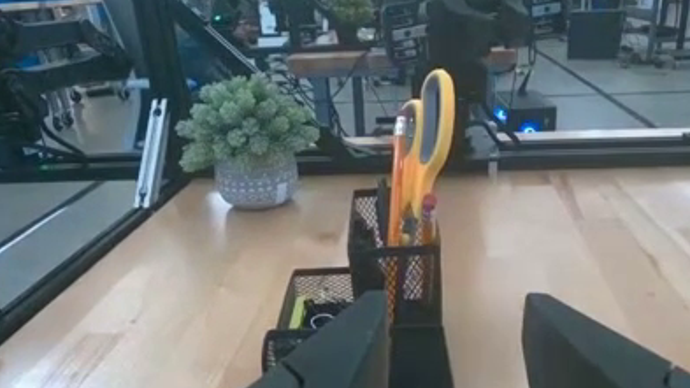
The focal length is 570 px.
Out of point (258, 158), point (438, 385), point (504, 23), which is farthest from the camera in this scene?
point (258, 158)

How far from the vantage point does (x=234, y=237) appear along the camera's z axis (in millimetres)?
605

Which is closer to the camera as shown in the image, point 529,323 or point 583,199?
point 529,323

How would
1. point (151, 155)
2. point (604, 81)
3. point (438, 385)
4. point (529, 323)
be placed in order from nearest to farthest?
point (529, 323) → point (438, 385) → point (151, 155) → point (604, 81)

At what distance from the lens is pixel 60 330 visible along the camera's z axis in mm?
458

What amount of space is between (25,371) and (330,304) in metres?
0.216

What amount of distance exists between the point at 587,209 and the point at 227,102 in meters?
0.399

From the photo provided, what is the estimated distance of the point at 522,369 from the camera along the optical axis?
35.7 centimetres

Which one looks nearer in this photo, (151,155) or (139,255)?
(139,255)

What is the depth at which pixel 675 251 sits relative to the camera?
49.1cm

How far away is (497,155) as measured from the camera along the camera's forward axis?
2.437 ft

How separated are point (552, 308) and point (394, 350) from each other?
247mm

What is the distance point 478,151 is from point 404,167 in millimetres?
386

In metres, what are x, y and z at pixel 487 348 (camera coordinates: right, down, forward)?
(0.099, 0.107, 0.384)

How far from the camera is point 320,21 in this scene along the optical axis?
6.878 feet

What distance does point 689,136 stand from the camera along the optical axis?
760 mm

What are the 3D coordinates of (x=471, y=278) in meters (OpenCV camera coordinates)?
(0.109, 0.072, 0.480)

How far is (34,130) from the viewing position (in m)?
0.824

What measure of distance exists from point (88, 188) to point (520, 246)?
1.999 feet

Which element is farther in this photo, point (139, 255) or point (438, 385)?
point (139, 255)

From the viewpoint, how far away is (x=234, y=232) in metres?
0.620

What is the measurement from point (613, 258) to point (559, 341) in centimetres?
45.9

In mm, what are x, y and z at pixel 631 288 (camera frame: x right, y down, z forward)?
(232, 76, 439)
